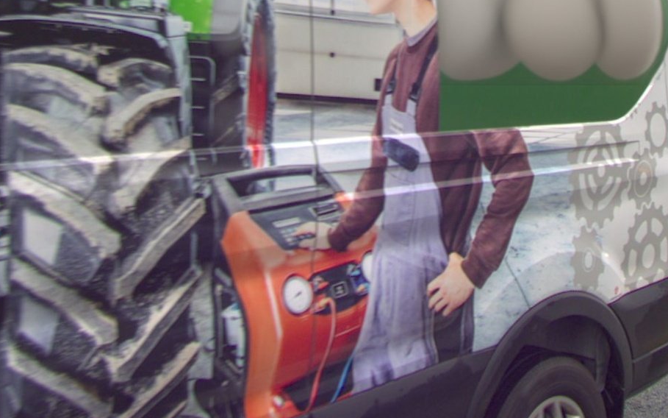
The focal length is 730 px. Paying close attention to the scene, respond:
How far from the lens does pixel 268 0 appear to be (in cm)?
170

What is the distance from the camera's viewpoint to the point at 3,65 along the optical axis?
1.25 metres

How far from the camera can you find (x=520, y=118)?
7.18 ft

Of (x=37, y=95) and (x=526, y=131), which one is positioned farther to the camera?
(x=526, y=131)

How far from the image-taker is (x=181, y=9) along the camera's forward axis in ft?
5.20

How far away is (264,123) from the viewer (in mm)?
1620

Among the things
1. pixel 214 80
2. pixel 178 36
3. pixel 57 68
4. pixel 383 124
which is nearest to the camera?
pixel 57 68

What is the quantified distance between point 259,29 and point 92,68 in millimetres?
326

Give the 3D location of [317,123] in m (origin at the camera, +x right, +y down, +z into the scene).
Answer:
(-0.04, -0.21, 1.80)

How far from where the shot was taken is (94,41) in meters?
1.39

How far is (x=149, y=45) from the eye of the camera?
4.38 feet

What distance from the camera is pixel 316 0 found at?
1.55m

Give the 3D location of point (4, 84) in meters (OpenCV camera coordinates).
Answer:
(-0.59, -0.22, 1.32)

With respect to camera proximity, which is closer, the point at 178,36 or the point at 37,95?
the point at 37,95

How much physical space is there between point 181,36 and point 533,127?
125 cm

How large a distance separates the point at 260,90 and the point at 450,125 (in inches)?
21.2

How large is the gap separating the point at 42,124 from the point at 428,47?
2.91ft

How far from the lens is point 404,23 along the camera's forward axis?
1931 millimetres

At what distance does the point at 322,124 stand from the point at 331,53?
252 mm

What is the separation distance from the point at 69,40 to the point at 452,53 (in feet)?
2.98

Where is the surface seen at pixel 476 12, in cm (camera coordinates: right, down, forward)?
(38, -50, 188)

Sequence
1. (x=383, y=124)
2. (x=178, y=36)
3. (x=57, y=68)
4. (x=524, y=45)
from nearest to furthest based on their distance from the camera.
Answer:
(x=57, y=68)
(x=178, y=36)
(x=383, y=124)
(x=524, y=45)

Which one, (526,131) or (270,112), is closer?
(270,112)
